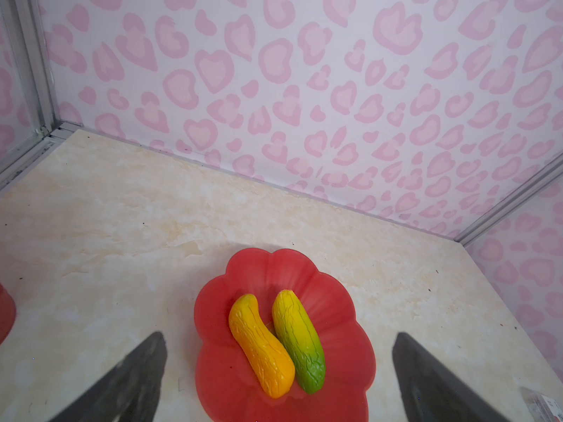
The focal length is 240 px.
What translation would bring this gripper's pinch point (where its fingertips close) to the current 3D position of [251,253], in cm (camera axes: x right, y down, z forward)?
(-4.6, 1.1, 27.7)

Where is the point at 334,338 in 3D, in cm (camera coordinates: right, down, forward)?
(8.0, 18.3, 36.4)

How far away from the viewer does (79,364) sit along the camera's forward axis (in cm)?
24.9

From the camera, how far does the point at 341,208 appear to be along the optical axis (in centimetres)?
65.5

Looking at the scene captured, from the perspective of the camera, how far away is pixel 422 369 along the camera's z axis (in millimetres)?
76

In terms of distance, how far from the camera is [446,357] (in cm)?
45.4

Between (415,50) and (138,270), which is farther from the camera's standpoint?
(415,50)

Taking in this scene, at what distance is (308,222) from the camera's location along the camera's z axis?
0.562m

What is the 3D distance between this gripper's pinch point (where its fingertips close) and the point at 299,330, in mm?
246

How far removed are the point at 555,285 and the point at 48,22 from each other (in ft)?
4.032

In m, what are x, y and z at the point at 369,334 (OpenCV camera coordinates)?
(0.156, 0.204, 0.419)

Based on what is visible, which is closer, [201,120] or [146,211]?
[146,211]

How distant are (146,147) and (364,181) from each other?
1.833 feet

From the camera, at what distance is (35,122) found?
1.491ft

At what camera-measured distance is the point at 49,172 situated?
1.252 feet

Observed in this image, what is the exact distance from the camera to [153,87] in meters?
0.467

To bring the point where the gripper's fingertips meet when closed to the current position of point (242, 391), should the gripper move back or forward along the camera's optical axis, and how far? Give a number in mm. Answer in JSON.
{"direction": "forward", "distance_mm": 188}

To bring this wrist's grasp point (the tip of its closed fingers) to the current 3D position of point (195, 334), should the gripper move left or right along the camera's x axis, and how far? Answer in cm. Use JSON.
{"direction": "left", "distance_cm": 11.1}

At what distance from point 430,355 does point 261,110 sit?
0.509m

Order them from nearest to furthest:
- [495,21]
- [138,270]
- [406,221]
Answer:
[138,270], [495,21], [406,221]

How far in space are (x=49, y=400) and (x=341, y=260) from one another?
467 millimetres

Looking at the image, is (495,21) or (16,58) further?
(495,21)

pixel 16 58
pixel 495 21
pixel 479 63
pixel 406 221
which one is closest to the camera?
pixel 16 58

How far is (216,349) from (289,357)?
0.091 m

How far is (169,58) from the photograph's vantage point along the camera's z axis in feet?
1.439

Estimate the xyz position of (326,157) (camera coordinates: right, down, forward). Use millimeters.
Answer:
(112, -126, 601)

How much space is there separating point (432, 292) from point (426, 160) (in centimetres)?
31.4
